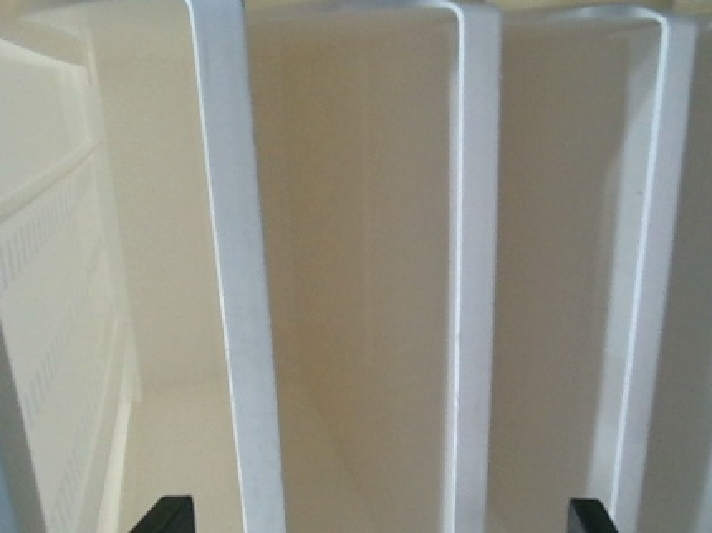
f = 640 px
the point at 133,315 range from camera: 54.5 cm
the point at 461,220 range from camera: 18.0 cm
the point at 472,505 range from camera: 20.7 cm
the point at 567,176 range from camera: 24.7 cm
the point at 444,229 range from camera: 19.5 cm
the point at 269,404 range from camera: 17.6 cm
